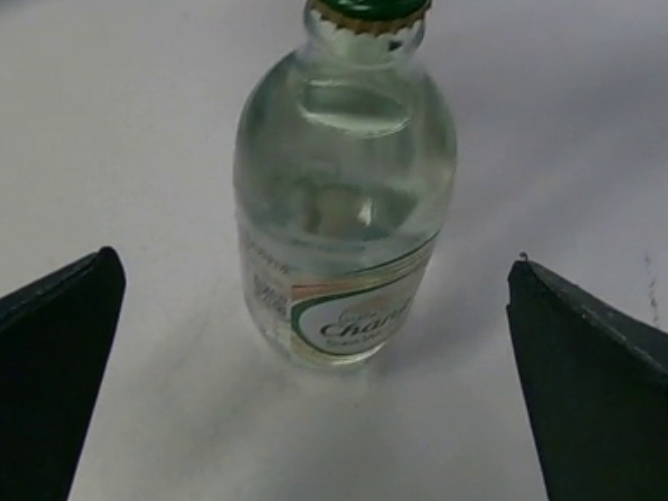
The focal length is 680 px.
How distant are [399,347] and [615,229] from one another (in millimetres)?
120

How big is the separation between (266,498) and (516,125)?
212 mm

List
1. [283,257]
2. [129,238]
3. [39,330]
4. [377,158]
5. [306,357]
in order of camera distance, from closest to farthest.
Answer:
[39,330]
[377,158]
[283,257]
[306,357]
[129,238]

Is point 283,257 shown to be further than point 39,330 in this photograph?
Yes

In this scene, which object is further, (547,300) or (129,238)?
(129,238)

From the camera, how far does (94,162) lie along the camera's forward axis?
31.0 centimetres

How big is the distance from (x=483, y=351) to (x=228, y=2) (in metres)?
0.23

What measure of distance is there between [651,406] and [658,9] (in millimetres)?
387

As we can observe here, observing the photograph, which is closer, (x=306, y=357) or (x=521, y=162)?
(x=306, y=357)

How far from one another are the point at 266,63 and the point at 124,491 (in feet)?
0.70

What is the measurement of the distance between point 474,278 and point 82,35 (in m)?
0.24

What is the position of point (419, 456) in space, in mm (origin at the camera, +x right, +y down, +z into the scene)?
(31, 76, 257)

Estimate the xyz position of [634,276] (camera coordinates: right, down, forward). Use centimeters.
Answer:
(13.4, 1.1, 30.2)

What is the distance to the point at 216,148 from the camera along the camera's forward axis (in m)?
0.32

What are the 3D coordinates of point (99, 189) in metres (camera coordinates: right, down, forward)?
(-0.105, -0.027, 0.303)

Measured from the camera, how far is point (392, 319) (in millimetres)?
225

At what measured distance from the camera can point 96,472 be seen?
246 millimetres

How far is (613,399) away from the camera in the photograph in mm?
94

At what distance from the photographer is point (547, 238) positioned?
1.012 feet

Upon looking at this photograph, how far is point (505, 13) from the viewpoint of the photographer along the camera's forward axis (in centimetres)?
38.4

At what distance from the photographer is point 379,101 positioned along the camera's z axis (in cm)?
15.0

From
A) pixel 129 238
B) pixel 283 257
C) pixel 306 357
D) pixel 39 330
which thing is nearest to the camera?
pixel 39 330

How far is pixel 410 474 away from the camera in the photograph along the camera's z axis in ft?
0.83
